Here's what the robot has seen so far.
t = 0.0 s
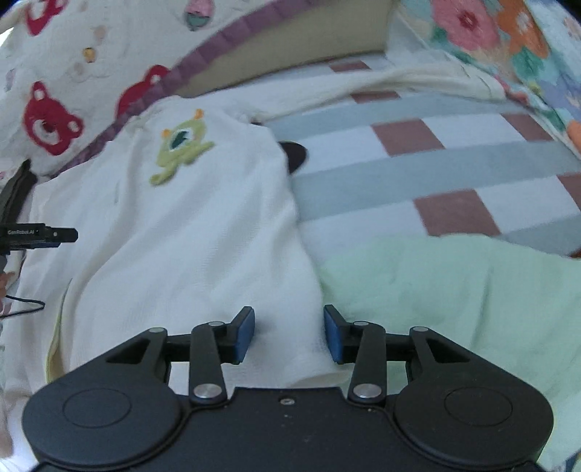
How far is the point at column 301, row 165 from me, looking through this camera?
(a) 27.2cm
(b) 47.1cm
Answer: a
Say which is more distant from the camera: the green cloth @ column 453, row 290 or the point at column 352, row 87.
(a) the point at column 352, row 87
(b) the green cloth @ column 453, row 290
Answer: a
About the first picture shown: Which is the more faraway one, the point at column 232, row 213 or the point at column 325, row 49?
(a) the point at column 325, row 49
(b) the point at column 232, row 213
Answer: a
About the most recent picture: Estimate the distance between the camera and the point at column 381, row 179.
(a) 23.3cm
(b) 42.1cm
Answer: a
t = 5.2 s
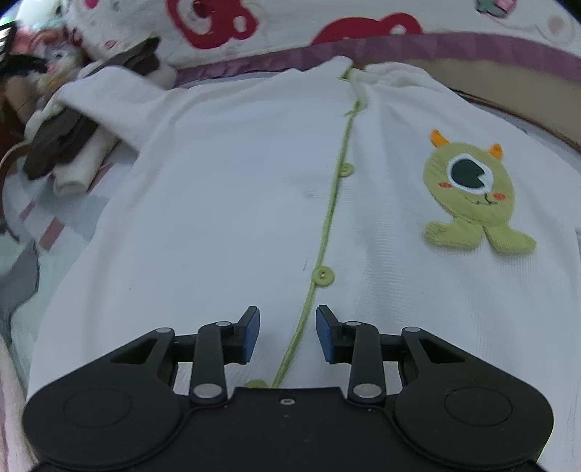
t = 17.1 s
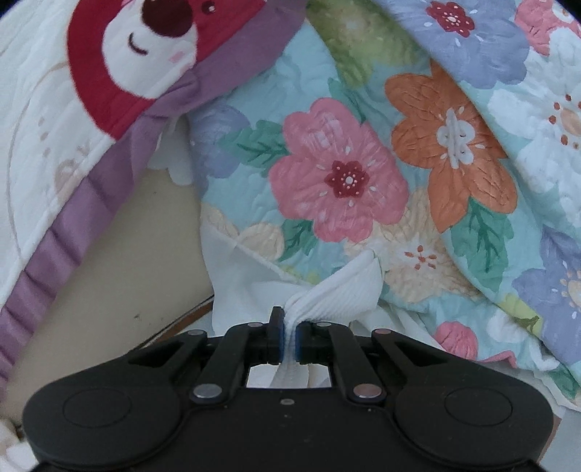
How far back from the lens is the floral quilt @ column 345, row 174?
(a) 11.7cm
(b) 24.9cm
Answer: b
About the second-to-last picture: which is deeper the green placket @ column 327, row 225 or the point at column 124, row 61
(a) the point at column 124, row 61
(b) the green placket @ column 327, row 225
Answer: a
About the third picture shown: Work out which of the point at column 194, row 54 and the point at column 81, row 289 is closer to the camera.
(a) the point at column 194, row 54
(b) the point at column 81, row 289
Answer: a
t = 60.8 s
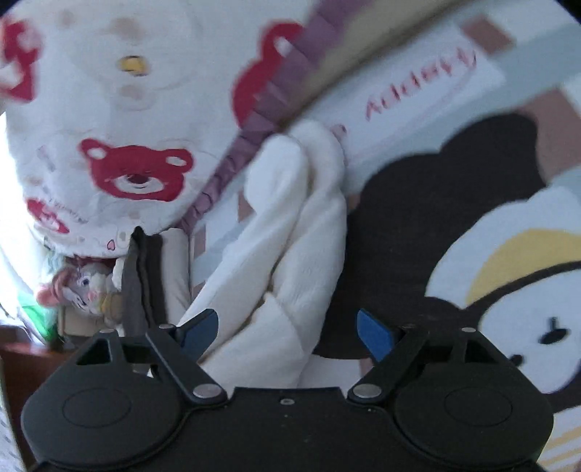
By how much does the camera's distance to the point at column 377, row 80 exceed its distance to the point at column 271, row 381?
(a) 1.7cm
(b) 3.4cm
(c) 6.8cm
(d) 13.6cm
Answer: b
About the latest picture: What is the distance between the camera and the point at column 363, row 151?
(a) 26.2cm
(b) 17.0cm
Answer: a
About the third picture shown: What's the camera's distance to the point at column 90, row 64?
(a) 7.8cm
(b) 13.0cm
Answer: b
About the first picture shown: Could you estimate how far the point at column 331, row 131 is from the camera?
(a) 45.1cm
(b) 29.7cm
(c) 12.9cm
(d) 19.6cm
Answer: b
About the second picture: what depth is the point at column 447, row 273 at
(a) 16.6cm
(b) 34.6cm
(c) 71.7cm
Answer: a
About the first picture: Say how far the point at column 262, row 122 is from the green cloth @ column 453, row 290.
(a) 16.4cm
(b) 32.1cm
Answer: b
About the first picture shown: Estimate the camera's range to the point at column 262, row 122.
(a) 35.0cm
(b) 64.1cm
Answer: a
